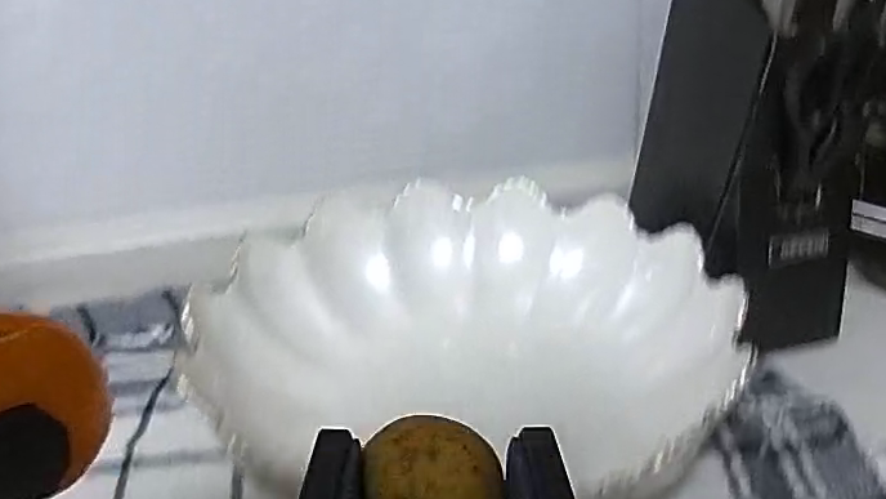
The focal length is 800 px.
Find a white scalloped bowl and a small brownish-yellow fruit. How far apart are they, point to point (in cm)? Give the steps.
White scalloped bowl: pixel (502, 313), depth ≈ 48.4 cm
Small brownish-yellow fruit: pixel (432, 476), depth ≈ 11.6 cm
Offset across the image ≈ 4.4 cm
Depth offset = 48.4 - 11.6 = 36.8 cm
Total distance = √(offset across the image² + depth offset²) = √(4.4² + 36.8²) = 37.1 cm
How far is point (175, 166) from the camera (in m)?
0.527
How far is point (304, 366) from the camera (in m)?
0.439
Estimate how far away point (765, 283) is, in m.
0.423
